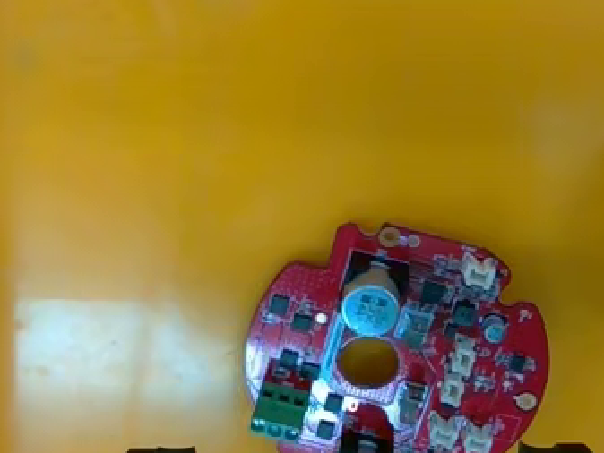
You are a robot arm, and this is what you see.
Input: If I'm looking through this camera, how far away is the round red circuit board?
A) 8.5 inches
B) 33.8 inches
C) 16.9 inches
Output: A
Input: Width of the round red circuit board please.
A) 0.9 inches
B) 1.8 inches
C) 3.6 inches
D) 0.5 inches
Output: C
